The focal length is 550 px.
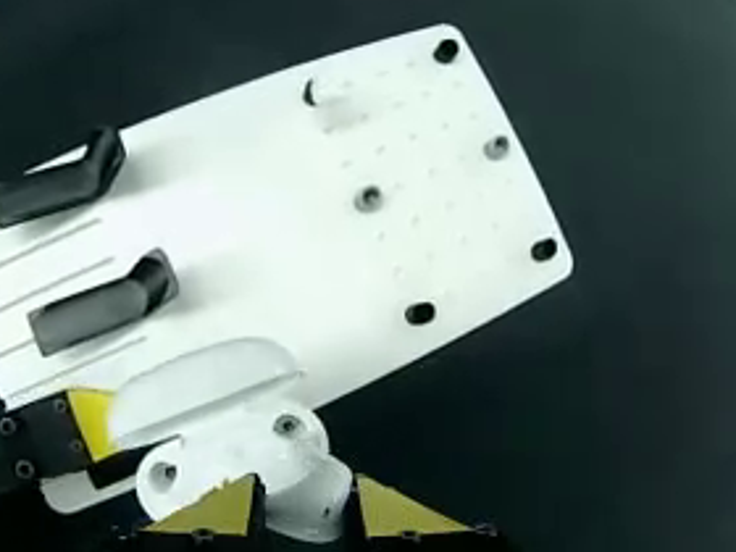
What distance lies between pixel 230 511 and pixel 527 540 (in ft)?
0.821

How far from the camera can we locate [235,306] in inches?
9.73

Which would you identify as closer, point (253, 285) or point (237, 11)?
point (253, 285)

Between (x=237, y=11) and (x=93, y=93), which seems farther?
(x=237, y=11)

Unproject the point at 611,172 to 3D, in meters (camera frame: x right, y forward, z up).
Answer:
(0.155, 0.325, 0.065)

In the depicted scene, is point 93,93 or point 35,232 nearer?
point 35,232

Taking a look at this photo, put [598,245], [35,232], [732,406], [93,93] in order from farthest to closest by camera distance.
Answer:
[732,406]
[598,245]
[93,93]
[35,232]

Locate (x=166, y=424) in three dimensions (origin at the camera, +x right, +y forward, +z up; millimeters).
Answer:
(-46, 118, -34)

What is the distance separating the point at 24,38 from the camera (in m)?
0.242

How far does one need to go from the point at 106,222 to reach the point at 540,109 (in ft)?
0.826

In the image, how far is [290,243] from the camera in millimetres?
257

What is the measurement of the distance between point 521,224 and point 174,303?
182mm

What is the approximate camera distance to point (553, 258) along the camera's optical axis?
0.966 feet

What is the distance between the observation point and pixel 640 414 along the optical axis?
31.3cm

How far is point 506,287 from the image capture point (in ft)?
0.931

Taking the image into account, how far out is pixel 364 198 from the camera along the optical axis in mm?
263

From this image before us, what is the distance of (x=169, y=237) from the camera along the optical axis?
9.56 inches

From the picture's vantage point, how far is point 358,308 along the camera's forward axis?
262mm

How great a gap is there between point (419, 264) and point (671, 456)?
0.224m

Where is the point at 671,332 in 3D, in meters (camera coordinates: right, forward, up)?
(0.201, 0.326, -0.037)

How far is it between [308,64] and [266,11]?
1.77 inches

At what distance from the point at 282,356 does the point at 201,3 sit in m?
0.236

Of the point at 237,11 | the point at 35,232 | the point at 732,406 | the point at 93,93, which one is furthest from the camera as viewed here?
the point at 732,406
